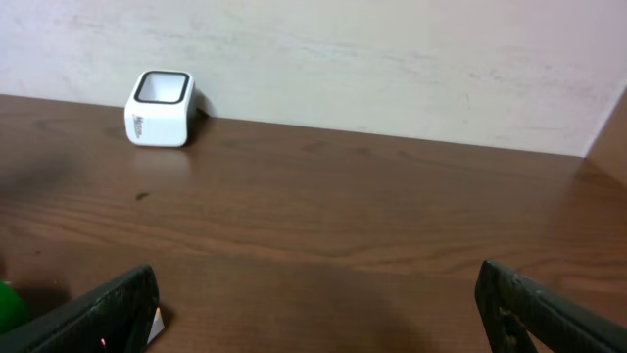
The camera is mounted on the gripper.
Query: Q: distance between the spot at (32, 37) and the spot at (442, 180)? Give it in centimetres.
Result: Roughly 72.8 cm
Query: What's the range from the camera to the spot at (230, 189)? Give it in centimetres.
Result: Roughly 41.1 cm
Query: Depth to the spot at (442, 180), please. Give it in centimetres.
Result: Roughly 48.6 cm
